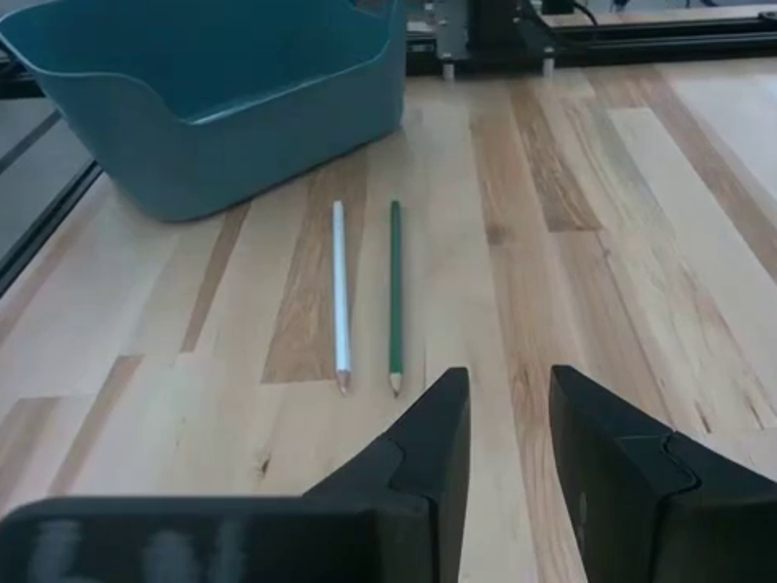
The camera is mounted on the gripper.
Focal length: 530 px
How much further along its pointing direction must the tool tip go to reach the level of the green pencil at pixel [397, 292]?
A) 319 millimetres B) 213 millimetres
B) 213 millimetres
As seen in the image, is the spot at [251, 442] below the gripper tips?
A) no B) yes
B) yes
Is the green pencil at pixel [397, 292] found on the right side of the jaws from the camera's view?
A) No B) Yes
A) No
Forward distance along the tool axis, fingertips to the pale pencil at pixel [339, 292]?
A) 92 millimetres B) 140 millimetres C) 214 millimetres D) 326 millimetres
C) 214 millimetres
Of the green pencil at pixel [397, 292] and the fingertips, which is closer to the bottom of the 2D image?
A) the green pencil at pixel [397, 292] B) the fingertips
B) the fingertips
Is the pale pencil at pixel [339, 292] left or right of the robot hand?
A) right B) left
B) left
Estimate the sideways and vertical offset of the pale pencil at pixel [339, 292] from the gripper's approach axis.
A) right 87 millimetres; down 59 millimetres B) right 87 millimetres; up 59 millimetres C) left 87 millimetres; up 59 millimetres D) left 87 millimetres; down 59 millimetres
D) left 87 millimetres; down 59 millimetres
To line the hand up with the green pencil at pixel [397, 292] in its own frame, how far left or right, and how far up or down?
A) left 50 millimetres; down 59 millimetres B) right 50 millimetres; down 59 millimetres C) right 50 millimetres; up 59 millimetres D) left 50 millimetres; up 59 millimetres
A) left 50 millimetres; down 59 millimetres
